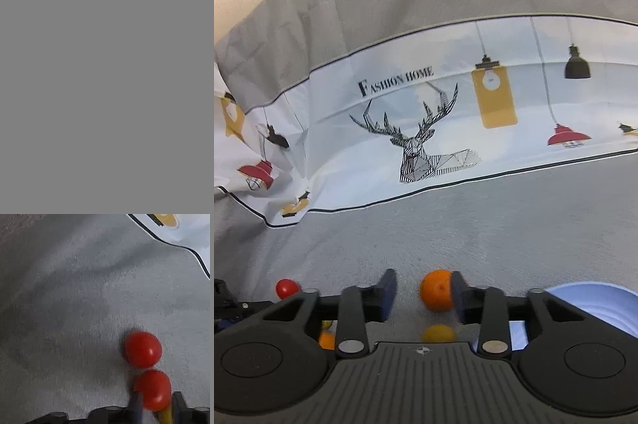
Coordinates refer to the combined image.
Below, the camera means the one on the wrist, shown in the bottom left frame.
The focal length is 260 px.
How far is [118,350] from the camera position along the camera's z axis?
0.221 meters

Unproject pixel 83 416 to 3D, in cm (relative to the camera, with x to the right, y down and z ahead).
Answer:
(-2.0, 7.6, 19.2)

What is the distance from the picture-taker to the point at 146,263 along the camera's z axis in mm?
259

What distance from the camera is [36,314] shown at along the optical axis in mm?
211

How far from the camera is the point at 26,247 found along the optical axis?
14.8 cm

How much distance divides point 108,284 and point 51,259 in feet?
0.197

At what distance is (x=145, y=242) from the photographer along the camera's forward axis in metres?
0.274

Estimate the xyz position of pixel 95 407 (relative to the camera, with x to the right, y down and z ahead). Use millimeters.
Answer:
(-9, 71, 198)

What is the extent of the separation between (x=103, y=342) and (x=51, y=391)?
0.200ft

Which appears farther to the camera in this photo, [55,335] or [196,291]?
[196,291]

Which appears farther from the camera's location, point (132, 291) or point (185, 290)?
point (185, 290)

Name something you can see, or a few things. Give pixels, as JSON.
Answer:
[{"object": "yellow fruit", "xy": [166, 418]}, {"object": "red cherry tomato", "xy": [153, 389]}]

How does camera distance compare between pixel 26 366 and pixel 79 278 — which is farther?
pixel 79 278

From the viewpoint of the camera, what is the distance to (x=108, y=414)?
103 millimetres

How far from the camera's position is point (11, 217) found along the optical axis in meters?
0.104

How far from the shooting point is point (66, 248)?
246 mm

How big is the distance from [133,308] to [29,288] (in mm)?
98

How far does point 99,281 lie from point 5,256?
120 mm
